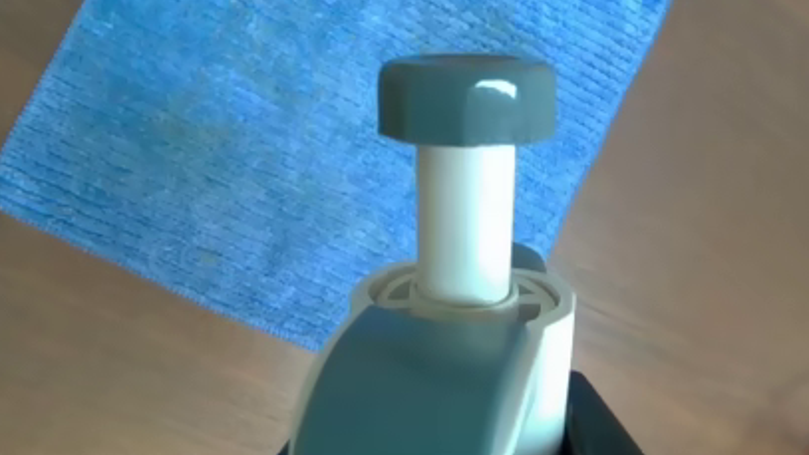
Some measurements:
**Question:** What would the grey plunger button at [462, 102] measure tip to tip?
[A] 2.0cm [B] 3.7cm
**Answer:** [A] 2.0cm

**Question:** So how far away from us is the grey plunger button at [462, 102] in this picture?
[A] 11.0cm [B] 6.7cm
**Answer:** [B] 6.7cm

